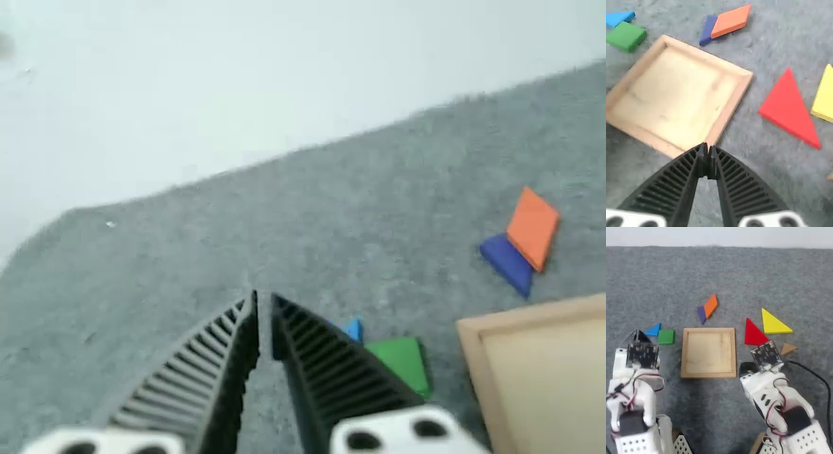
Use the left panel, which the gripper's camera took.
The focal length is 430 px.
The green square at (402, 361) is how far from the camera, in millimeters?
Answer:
246
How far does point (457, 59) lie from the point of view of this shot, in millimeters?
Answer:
446
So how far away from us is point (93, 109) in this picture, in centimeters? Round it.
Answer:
52
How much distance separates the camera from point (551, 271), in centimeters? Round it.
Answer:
27
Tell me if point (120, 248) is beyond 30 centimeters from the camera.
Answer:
yep
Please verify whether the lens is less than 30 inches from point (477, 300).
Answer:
yep
